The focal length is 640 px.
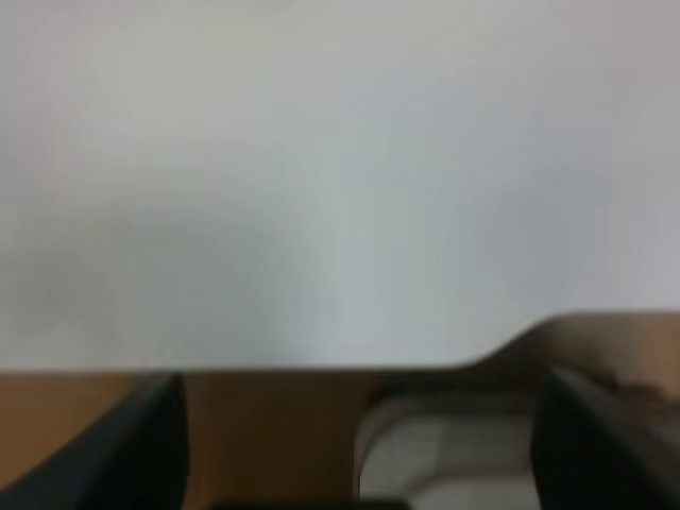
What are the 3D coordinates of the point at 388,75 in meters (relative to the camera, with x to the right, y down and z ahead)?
(0.019, -0.085, 0.299)

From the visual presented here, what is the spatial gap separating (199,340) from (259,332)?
2.7 centimetres

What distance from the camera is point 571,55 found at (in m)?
0.306

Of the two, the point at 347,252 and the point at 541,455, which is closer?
the point at 541,455

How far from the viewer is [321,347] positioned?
0.972 feet

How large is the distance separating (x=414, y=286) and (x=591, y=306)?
8.5 centimetres

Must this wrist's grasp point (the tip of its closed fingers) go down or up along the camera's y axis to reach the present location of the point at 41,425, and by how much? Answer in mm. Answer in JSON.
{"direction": "down", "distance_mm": 50}

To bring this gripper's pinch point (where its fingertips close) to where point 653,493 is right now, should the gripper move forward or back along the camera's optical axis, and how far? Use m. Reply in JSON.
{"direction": "back", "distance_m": 0.042}

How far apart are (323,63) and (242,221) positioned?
0.267 feet

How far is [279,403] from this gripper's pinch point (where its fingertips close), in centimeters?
18.6

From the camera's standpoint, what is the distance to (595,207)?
307 millimetres

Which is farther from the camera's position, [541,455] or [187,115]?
[187,115]

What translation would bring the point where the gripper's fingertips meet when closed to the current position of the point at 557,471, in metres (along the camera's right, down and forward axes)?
(0.033, 0.007, -0.011)

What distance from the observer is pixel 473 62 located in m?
0.302

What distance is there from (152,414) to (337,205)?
0.203 meters

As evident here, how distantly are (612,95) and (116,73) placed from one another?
229 millimetres

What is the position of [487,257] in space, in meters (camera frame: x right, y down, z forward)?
(0.066, -0.001, 0.303)

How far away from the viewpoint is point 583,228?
12.08 inches

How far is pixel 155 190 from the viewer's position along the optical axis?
11.44 inches

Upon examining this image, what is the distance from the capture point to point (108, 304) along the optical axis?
0.948ft

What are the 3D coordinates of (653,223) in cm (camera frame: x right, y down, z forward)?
(14.6, -1.7, 31.0)

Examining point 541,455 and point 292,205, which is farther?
point 292,205

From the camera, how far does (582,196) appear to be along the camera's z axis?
0.307 m

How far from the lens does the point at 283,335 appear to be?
11.60 inches

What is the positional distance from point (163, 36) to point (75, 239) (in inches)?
3.87
